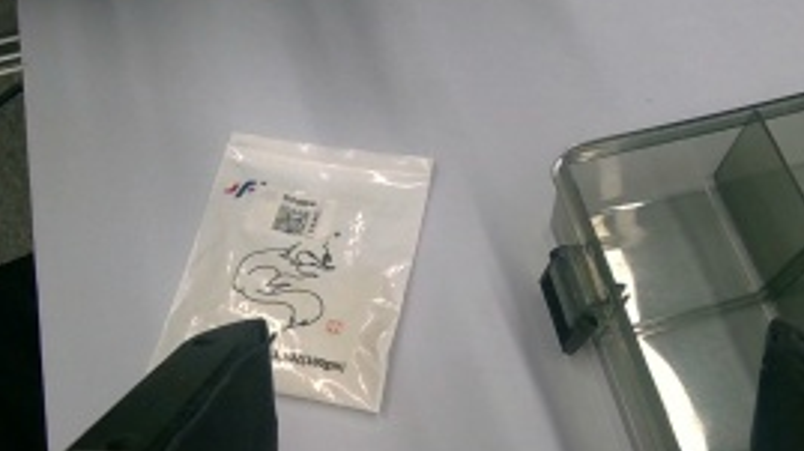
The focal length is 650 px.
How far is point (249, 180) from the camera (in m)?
0.237
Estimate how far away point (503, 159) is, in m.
0.242
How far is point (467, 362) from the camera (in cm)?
21.3
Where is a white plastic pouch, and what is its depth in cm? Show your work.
Pixel: (300, 261)
Endpoints: (200, 241), (404, 287)
Size in the image = √((404 - 200)² + (287 - 241)²) = 209 px
Actual size ≈ 7.4 cm
Depth = focal length · actual size / size in the image = 650 · 7.4 / 209 = 23.0 cm
